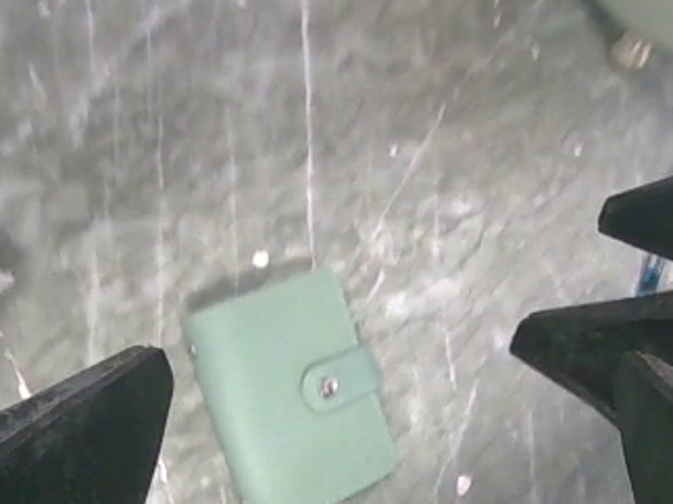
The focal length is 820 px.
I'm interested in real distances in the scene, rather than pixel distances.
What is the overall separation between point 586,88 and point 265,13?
21.6 centimetres

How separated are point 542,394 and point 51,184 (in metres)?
0.280

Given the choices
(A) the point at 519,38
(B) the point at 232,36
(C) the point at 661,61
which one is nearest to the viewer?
(B) the point at 232,36

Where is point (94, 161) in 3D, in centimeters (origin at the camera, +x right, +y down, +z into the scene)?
(-10.5, -4.0, 37.2)

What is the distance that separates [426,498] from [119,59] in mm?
260

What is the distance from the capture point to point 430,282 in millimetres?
437

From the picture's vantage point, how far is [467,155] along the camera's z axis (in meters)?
0.461

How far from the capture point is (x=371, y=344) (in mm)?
415

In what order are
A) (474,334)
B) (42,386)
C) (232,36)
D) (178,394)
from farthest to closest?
1. (474,334)
2. (232,36)
3. (178,394)
4. (42,386)

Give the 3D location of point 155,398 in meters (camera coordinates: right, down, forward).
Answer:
(-0.032, 0.026, 0.148)

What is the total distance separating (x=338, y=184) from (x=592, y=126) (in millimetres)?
189

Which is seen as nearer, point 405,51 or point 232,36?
point 232,36

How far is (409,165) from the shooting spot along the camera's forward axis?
0.443 m

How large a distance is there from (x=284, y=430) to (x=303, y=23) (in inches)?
8.14

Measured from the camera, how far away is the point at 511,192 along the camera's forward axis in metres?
0.471

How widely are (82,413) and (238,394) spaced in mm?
251

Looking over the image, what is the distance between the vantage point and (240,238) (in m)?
0.395

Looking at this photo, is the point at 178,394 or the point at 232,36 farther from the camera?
the point at 232,36

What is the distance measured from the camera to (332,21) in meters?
0.437

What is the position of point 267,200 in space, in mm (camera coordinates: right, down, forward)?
(-33, -25, 404)

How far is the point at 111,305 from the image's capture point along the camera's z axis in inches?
14.34

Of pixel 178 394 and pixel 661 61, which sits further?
pixel 661 61

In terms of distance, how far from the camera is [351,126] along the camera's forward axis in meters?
0.431
